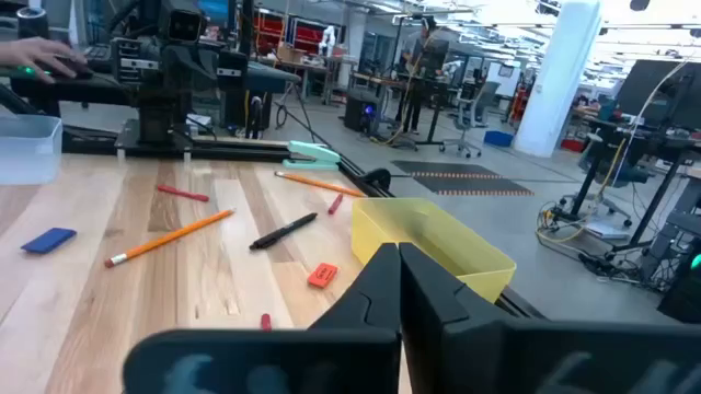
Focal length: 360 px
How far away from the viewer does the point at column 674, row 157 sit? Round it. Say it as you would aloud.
two hundred thirty-eight centimetres
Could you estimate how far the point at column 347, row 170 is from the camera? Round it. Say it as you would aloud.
seventy-seven centimetres
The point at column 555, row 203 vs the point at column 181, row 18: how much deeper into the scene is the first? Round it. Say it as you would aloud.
three hundred thirteen centimetres
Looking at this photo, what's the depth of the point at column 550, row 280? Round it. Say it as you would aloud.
two hundred twenty-seven centimetres
